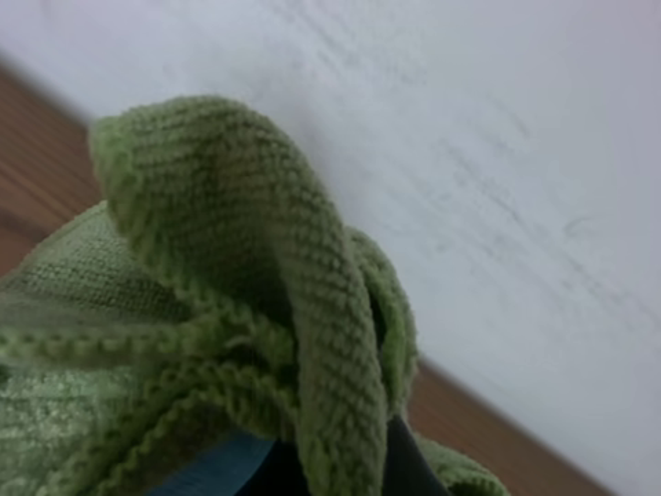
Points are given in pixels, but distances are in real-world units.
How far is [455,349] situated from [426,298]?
66 mm

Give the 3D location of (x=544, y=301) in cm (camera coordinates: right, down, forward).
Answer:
(15.5, 3.8, 31.9)

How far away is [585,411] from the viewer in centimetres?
39.1

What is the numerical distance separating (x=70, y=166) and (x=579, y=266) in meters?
0.334

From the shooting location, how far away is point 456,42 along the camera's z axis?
0.729 ft

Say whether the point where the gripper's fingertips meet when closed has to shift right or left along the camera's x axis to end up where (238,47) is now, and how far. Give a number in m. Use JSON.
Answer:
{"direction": "left", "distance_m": 0.056}

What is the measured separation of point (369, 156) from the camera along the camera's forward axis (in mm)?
287

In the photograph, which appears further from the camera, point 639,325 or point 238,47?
point 639,325

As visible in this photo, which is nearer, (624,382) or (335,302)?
(335,302)

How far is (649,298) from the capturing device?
0.941 feet

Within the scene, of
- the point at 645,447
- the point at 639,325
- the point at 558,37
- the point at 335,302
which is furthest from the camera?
the point at 645,447

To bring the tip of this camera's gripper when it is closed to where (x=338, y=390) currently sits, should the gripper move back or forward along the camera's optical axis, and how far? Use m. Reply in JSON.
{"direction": "back", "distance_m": 0.020}

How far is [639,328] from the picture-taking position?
30.7 centimetres

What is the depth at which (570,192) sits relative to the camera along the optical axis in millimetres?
255

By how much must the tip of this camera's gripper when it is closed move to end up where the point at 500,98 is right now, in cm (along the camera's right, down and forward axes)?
(8.9, -11.3, 13.9)

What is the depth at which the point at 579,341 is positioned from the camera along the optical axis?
0.336m

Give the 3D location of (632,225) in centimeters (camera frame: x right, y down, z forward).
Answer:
(17.8, -1.3, 25.6)

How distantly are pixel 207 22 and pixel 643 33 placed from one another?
8.85 inches

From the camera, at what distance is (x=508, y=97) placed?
23.2 centimetres

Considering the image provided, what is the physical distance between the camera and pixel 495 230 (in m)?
0.293

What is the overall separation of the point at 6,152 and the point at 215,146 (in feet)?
0.813

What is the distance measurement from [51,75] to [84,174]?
0.244 feet

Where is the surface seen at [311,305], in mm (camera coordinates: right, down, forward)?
(-3, 11, 83)

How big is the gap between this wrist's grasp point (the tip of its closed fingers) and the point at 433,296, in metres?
0.275

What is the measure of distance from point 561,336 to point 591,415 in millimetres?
115

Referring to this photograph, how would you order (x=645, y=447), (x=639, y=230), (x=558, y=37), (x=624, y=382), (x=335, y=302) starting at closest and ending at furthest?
(x=335, y=302)
(x=558, y=37)
(x=639, y=230)
(x=624, y=382)
(x=645, y=447)

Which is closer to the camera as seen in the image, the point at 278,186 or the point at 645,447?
the point at 278,186
